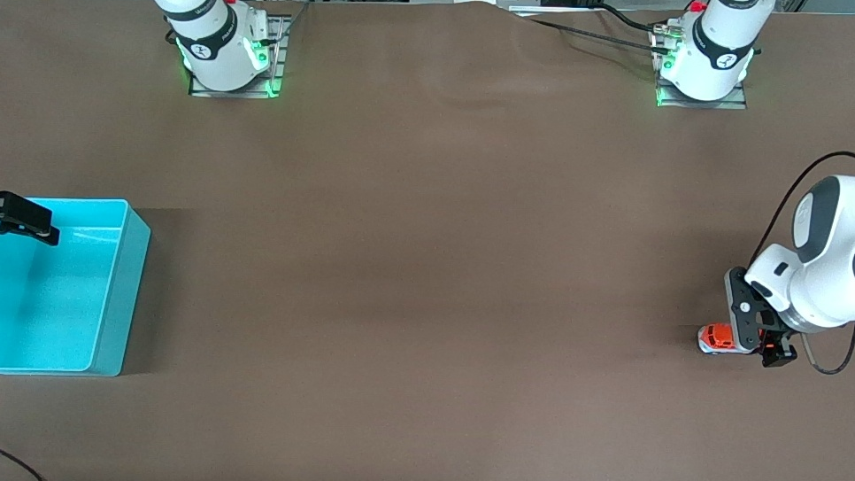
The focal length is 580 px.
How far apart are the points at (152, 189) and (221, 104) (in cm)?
23.6
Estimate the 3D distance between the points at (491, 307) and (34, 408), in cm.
84.7
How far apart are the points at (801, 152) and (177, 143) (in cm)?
130.9
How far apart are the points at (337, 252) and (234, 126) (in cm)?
37.7
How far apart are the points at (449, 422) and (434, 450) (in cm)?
5.6
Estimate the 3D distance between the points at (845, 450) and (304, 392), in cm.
96.7
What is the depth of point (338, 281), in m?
1.115
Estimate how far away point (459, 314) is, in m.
1.090
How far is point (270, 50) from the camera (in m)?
1.272
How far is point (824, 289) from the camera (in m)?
0.671
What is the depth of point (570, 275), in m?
1.118
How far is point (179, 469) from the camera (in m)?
1.003
